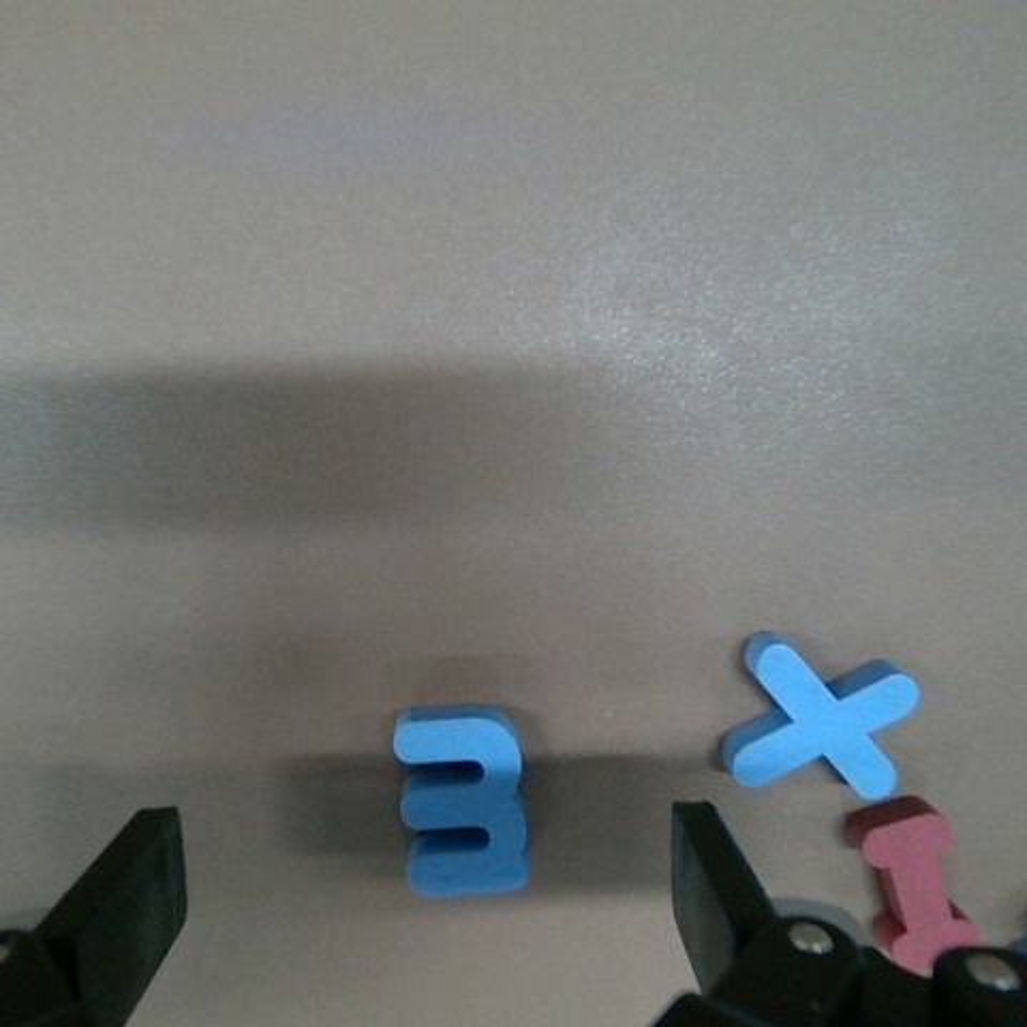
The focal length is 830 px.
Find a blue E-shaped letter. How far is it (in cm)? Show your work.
Location: (463, 799)
Endpoints: (454, 706), (467, 894)
Size in the image = sqrt((467 - 454)^2 + (894 - 706)^2) = 188 px
Physical size ≈ 3.7 cm
Distance from the camera = focal length * physical size / size in the image = 830 * 3.7 / 188 = 16.3 cm
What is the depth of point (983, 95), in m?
0.144
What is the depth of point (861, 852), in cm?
15.9
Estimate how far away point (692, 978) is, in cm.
17.0
